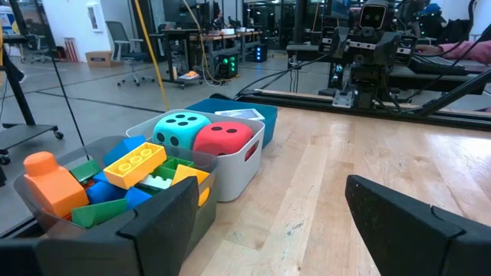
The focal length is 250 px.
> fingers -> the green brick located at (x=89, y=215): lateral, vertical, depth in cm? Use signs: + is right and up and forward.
-16.0, -9.1, +9.7
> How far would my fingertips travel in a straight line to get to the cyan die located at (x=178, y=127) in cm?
31.5
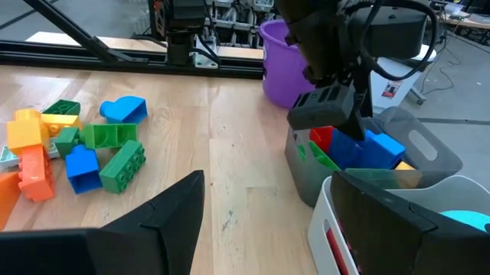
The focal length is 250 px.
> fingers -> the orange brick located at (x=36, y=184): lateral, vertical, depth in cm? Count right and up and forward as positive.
-23.4, -8.2, +13.2
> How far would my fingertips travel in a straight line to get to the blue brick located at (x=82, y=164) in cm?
26.4
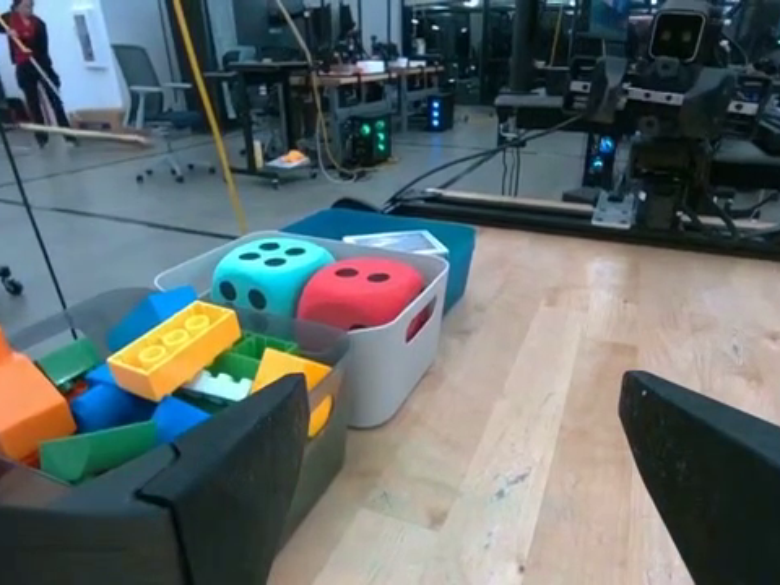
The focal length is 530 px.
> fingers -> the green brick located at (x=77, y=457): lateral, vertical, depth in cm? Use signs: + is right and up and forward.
-16.0, -9.1, +9.8
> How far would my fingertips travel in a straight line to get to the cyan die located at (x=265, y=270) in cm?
31.6
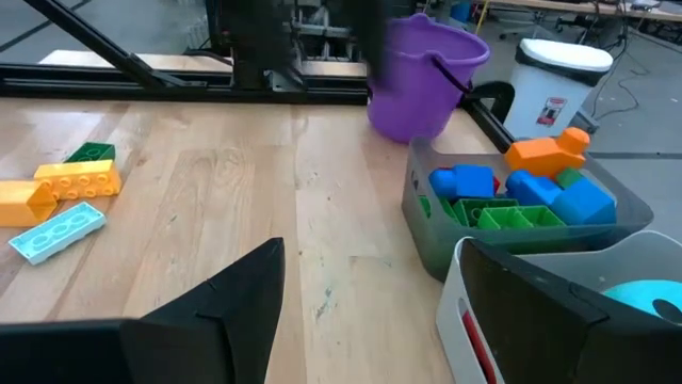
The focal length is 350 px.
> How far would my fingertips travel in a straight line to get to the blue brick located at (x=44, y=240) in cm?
32.9
